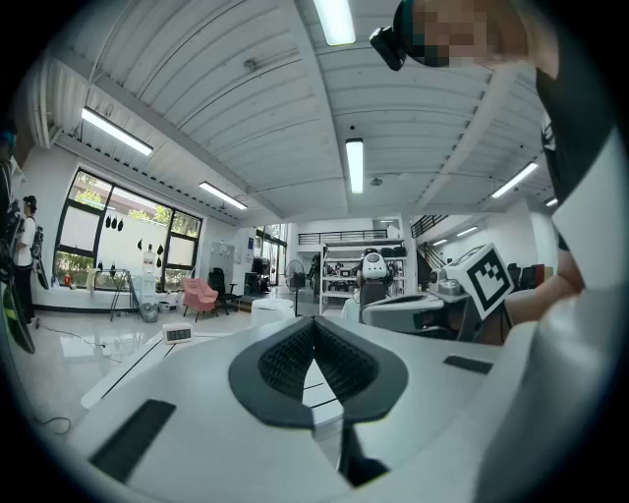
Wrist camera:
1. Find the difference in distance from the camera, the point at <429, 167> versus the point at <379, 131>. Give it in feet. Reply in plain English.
It's 1.6 ft deeper.
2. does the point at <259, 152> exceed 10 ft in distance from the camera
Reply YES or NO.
NO
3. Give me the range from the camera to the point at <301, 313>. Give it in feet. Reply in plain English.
About 12.0 ft.
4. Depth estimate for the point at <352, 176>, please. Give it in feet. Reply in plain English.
Estimated at 6.7 ft.
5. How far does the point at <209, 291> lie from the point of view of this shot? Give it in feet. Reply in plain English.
I'd estimate 9.6 ft.
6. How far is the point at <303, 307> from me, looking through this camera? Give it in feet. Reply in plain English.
13.8 ft, roughly.
